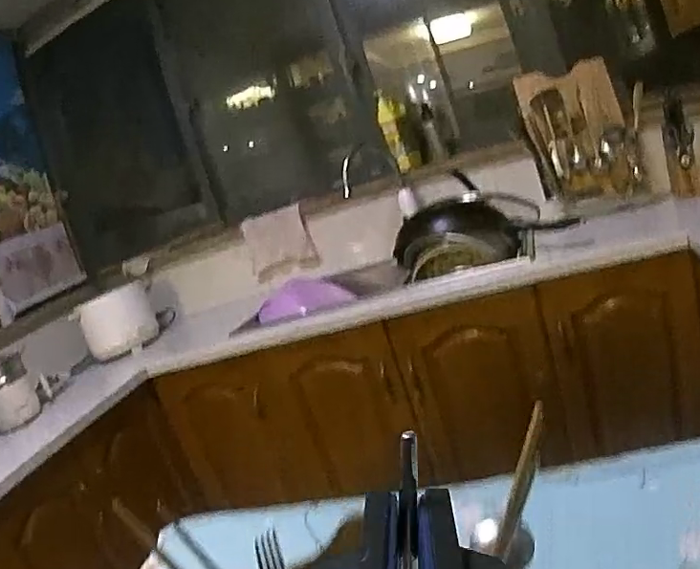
Input: Work out how much farther pixel (121, 295) lies from the camera than pixel (214, 375) does. In meters, please.
Output: 0.30 m
Input: When you look at this picture and think about how far things are from the camera, which would you say is nearer, pixel (142, 178) or pixel (460, 70)?
Output: pixel (460, 70)
Input: depth of pixel (321, 474)
In meters, please.
Output: 1.50 m
Input: please estimate depth for pixel (166, 108)
In meters, please.
Output: 2.13 m
